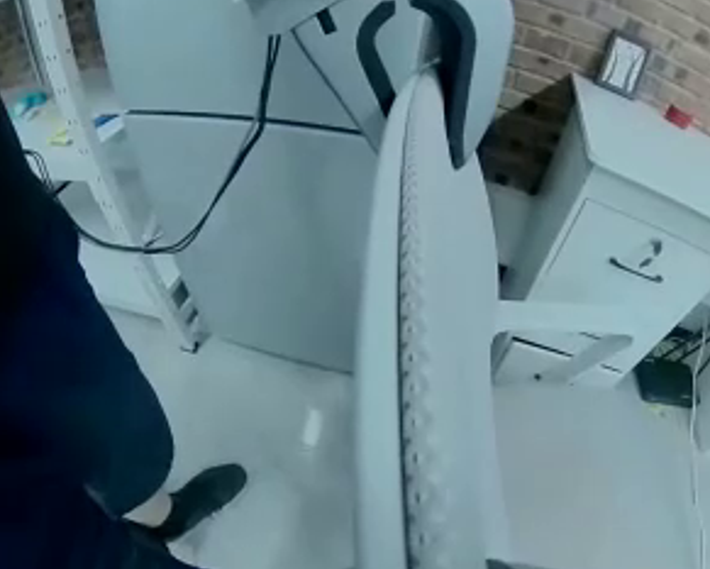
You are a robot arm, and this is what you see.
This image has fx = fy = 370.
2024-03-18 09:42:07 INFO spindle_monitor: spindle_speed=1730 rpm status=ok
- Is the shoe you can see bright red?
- No, the shoe is dark.
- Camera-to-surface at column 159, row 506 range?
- 636 mm
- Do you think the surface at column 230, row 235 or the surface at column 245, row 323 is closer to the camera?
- the surface at column 230, row 235
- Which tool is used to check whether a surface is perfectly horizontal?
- A spirit level
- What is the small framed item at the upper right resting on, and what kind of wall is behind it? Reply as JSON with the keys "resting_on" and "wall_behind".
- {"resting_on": "white cabinet", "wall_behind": "brick wall"}
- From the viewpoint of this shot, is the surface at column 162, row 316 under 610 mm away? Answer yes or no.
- no
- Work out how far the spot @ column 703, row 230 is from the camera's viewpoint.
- 443 mm
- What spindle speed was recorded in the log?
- The log recorded a spindle speed of 1730 rpm.
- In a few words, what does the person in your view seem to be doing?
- Standing beside pale equipment
